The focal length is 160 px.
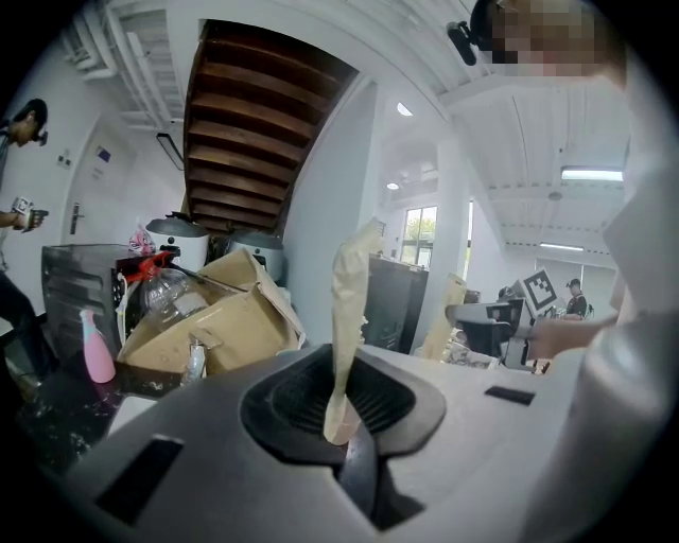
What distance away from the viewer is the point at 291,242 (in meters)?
2.038

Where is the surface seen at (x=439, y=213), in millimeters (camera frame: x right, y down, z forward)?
(935, -503, 1295)

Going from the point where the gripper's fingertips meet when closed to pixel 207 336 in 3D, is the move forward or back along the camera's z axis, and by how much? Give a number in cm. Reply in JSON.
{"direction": "forward", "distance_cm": 21.2}

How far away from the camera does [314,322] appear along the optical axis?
1134 millimetres

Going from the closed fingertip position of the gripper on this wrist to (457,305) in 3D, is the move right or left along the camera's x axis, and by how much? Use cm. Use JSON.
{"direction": "right", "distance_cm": 19.6}

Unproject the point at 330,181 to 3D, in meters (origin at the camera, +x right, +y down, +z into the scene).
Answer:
(-0.066, -0.717, 1.234)

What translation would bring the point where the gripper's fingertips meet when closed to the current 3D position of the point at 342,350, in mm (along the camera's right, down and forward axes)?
(-6, -4, -21)

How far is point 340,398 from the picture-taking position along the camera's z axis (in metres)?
0.096

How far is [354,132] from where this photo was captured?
1.003 metres

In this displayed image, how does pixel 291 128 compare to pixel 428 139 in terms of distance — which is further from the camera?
pixel 428 139

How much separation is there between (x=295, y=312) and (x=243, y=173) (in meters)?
1.698

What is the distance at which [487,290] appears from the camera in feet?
12.484

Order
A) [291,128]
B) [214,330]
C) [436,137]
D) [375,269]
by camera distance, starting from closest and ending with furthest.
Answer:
[214,330], [375,269], [291,128], [436,137]

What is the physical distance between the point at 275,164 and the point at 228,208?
977 mm

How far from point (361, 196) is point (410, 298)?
0.964 m

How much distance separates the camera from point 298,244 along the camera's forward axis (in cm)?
172.2

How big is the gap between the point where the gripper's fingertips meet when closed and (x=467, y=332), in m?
0.258

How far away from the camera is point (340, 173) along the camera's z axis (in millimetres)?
1109

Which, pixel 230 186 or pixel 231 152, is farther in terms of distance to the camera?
pixel 230 186

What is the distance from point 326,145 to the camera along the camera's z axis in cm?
149.1

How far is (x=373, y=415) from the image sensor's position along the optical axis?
7.1cm

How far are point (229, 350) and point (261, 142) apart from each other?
1.784 metres

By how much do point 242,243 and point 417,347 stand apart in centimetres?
182.5

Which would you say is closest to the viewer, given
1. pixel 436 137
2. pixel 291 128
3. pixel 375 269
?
pixel 375 269

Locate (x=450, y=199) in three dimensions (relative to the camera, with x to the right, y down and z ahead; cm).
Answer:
(100.8, -61.5, 120.8)

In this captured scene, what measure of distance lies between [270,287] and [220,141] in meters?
1.727

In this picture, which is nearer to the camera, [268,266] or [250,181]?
[268,266]
